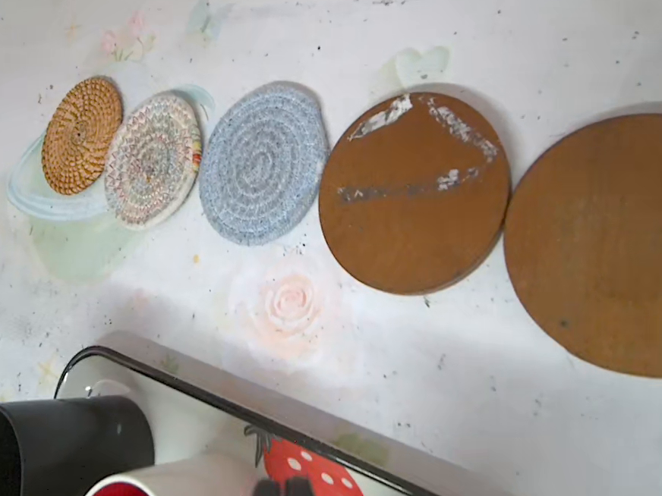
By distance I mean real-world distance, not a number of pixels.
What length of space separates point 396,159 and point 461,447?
14.6 cm

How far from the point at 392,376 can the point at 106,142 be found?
0.313 meters

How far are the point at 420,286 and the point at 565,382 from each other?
0.077 metres

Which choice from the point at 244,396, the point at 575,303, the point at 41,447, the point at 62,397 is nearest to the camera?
the point at 575,303

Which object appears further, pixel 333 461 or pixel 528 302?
pixel 333 461

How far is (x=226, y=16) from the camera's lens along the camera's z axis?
0.398m

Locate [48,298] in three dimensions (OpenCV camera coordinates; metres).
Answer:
(-0.256, 0.043, 0.439)

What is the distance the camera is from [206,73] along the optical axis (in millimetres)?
398

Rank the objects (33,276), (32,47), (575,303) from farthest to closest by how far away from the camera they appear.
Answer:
(32,47), (33,276), (575,303)

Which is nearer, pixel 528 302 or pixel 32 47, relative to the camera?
pixel 528 302

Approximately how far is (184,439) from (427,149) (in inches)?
9.23

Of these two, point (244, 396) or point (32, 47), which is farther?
point (32, 47)

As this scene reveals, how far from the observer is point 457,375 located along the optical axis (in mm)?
277

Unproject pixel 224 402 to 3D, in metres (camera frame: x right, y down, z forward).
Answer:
(-0.067, 0.089, 0.316)

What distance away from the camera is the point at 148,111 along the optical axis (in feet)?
1.345

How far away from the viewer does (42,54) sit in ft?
1.698

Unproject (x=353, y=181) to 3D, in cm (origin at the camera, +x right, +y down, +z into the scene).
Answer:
(1.2, -3.7, 30.9)

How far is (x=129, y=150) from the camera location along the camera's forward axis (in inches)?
16.27

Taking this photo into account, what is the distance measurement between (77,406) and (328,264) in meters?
0.186

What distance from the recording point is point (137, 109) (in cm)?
41.7

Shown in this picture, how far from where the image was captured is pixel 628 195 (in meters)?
0.245

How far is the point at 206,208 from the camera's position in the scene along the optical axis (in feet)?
1.194

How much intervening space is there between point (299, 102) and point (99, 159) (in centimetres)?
20.4
